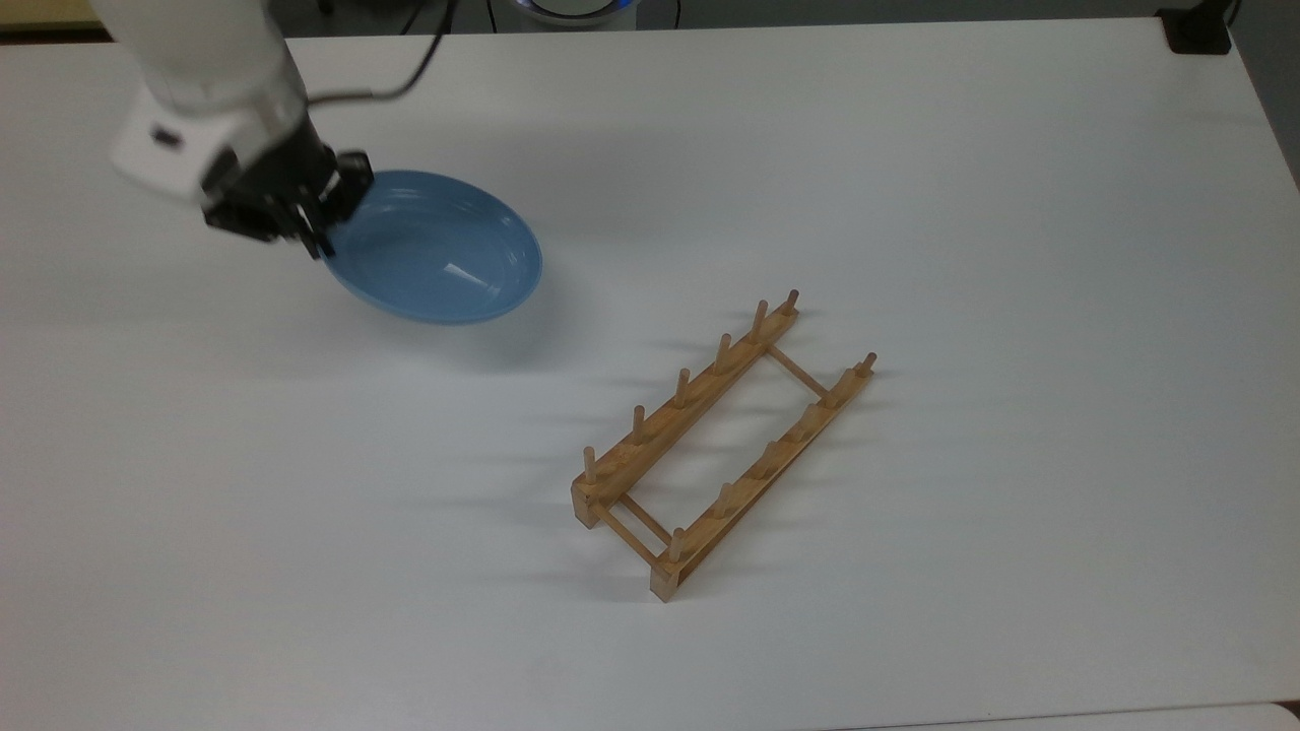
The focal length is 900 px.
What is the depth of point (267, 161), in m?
0.61
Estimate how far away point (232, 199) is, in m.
0.67
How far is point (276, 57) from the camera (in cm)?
55.5
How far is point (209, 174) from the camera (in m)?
0.55
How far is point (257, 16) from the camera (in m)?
0.53
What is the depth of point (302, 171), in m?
0.64
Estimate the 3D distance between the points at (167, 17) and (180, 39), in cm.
1.5
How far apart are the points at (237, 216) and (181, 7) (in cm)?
23.5
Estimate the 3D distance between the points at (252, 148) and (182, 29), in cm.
9.7
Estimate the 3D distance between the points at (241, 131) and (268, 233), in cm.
16.6
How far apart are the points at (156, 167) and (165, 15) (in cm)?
10.5
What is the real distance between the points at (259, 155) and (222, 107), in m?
0.06
